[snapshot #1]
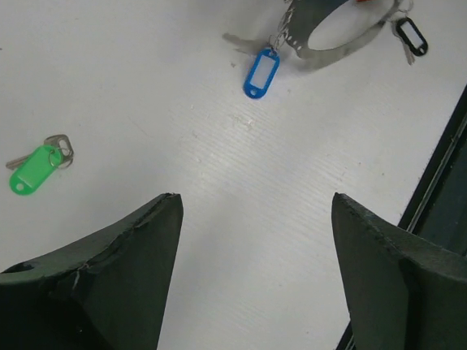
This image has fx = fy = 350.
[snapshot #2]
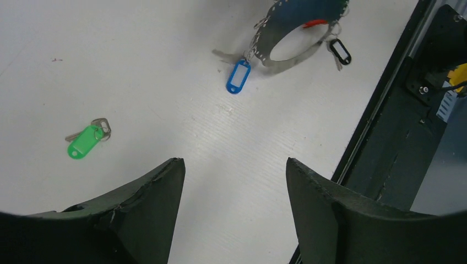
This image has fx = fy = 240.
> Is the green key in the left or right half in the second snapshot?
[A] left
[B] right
A
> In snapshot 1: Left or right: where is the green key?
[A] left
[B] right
A
